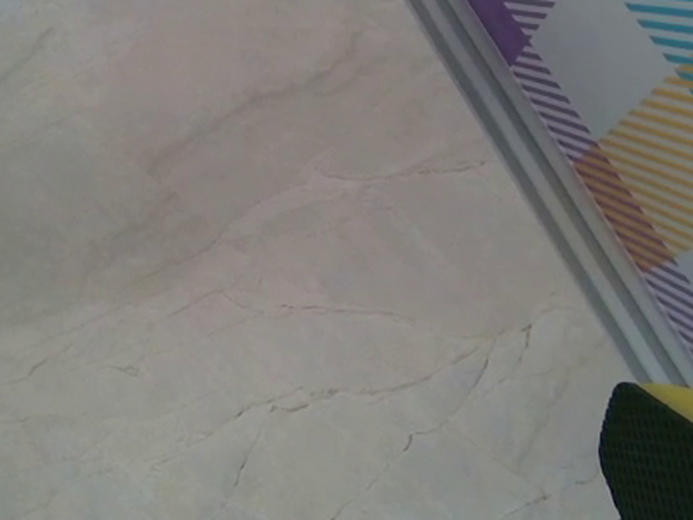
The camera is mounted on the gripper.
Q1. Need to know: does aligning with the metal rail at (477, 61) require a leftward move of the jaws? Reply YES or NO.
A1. NO

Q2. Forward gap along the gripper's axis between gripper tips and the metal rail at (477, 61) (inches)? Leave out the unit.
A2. 16.2

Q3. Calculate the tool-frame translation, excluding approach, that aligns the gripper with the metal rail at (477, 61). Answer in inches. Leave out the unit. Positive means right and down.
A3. [6.1, 3.0]

